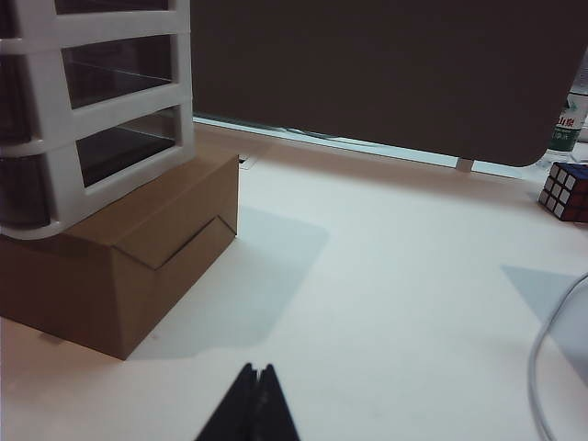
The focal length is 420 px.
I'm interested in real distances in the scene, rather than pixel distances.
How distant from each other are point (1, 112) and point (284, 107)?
49.5 cm

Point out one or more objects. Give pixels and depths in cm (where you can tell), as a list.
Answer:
- white cable (532, 368)
- box (120, 266): 24.8 cm

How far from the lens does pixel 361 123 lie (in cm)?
65.5

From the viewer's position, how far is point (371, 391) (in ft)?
0.92

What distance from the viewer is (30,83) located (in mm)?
200

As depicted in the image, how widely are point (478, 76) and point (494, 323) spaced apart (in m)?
0.38

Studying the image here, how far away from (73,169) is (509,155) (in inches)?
23.63

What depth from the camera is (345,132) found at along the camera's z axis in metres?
0.67

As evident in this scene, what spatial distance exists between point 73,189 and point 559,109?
24.50 inches

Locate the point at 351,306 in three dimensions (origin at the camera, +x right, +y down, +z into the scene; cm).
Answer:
(4.4, 7.3, 35.0)

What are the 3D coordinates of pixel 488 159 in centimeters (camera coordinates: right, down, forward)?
(28.9, -9.2, 64.2)

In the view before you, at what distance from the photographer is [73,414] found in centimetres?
24.3

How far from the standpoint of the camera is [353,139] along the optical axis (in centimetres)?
67.2

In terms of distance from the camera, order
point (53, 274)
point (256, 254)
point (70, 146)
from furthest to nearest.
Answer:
point (256, 254) → point (53, 274) → point (70, 146)

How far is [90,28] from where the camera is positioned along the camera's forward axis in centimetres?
22.3

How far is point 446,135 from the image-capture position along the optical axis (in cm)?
63.6

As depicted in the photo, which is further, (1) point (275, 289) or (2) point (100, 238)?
(1) point (275, 289)

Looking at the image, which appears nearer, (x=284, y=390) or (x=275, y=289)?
(x=284, y=390)
